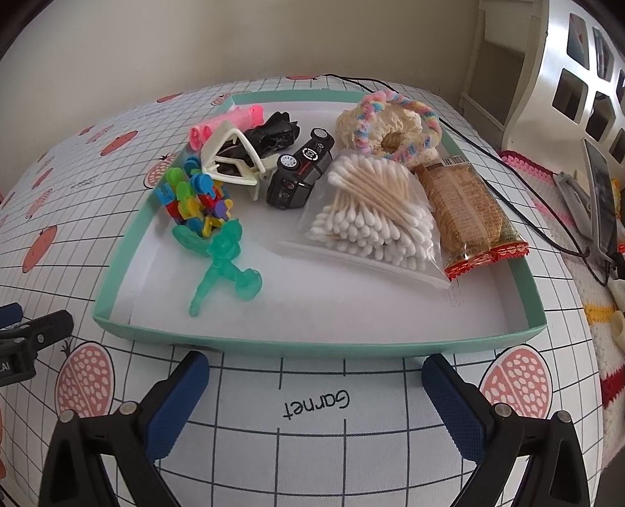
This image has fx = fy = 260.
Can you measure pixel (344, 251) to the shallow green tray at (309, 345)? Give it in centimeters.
It's about 6.0 centimeters.
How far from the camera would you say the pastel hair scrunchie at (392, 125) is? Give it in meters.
Approximately 0.181 meters.
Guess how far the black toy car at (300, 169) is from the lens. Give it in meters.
I'd estimate 0.147 meters.
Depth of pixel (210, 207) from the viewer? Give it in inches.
It's about 5.3 inches away.
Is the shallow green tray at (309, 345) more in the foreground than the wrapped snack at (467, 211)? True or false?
True.
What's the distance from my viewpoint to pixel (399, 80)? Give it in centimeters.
I'd estimate 45.2 centimeters.
